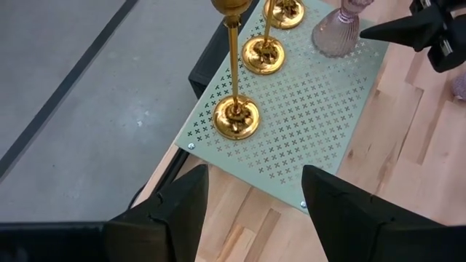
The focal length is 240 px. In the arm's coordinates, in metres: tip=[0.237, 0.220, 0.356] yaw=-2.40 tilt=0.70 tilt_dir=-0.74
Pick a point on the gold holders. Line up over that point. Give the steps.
Gold holders: at (237, 117)
Where the gripper would land: (256, 207)
Error right in the picture ~ -0.023 m
Error up in the picture ~ 0.112 m
Picture right, in the arm's axes = (cos(yaw), sin(yaw)) = (cos(-2.40), sin(-2.40)) = (-0.737, -0.675)
Picture up, in the arm's axes = (-sin(yaw), cos(yaw)) = (0.675, -0.737)
Move = error right * picture right + error up * picture up = -0.023 * (-0.737, -0.675) + 0.112 * (0.675, -0.737) = (0.093, -0.067) m
Goal = tip + move = (0.237, 0.220) + (0.093, -0.067) = (0.330, 0.153) m
Distance to move = sqrt(0.093**2 + (-0.067)**2) = 0.115 m
Lined up to begin with (within 0.02 m)? 0.115 >= 0.02, so no
